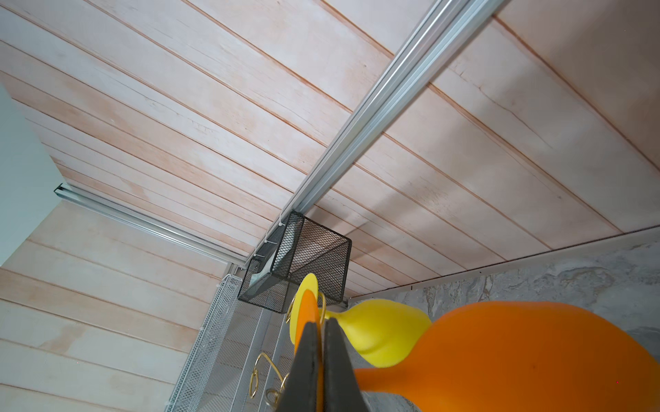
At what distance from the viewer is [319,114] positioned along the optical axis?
321 mm

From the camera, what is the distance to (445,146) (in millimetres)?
300

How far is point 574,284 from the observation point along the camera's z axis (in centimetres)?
32.4

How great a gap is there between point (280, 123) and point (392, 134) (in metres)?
0.161

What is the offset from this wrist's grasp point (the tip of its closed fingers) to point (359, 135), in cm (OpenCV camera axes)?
(5.0, -12.7, 18.1)

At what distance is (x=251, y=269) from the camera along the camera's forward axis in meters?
0.627

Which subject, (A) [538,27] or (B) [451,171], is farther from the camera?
(B) [451,171]

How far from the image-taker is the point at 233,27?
26.2 centimetres

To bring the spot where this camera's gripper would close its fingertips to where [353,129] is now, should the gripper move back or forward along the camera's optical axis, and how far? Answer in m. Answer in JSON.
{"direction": "forward", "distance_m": 0.174}

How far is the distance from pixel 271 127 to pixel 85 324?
0.678 m

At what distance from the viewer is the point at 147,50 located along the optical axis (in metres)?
0.307

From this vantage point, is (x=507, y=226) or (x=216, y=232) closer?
(x=507, y=226)

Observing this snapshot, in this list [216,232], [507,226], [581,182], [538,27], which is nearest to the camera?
[538,27]

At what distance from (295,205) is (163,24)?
0.282 metres

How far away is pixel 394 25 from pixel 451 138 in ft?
0.475

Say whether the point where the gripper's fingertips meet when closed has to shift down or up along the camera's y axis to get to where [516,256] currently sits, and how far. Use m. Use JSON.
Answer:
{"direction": "down", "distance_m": 0.041}

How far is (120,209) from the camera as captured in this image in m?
0.672

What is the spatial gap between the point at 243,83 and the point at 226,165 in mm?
172

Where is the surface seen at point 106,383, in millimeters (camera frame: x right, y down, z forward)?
(-504, 404, 552)

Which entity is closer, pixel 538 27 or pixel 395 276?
pixel 538 27

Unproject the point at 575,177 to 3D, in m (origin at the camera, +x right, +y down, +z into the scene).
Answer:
(0.312, -0.029, 0.277)

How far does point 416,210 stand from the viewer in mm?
400

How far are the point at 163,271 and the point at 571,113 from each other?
0.880 metres

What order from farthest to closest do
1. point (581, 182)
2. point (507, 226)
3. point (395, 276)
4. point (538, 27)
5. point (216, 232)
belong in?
point (216, 232)
point (395, 276)
point (507, 226)
point (581, 182)
point (538, 27)

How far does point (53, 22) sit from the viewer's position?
1.009 feet

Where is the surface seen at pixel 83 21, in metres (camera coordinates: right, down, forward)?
(-0.301, -0.219, 0.296)

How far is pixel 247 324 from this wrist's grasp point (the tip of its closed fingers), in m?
0.718
